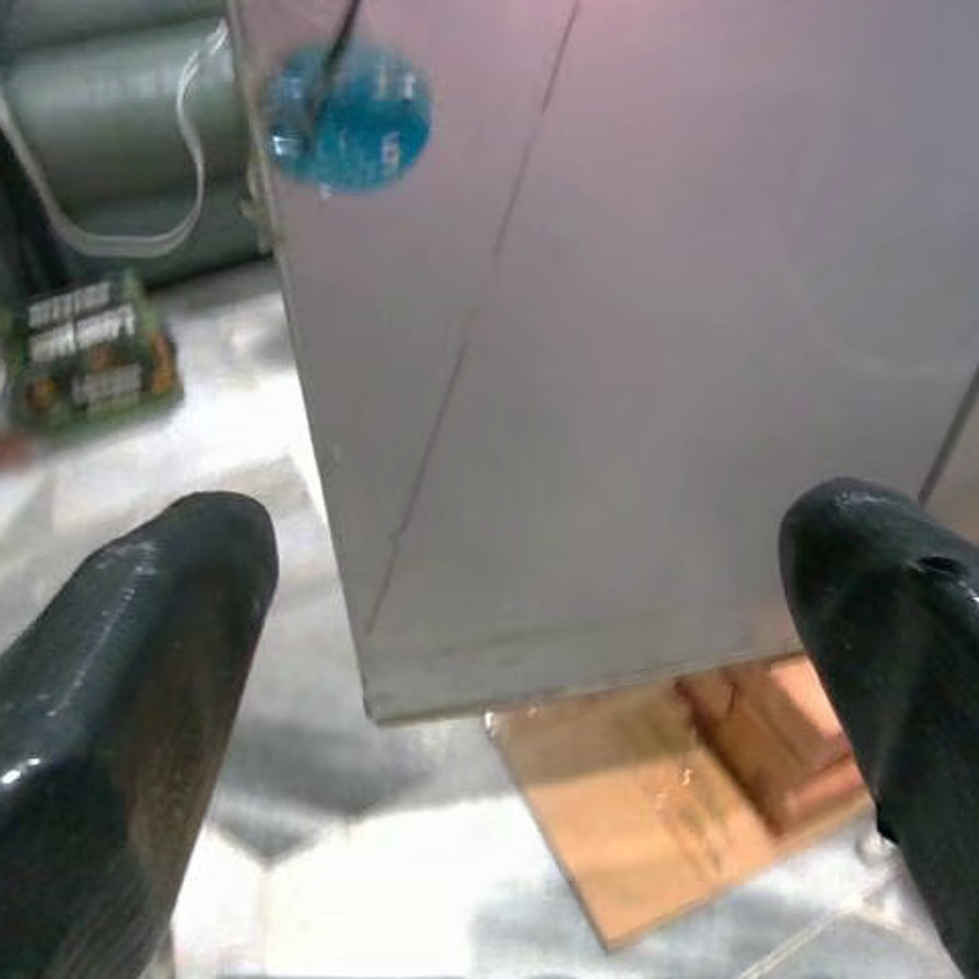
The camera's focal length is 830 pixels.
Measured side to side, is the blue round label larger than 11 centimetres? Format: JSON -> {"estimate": false}
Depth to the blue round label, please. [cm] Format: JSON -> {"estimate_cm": 32.1}
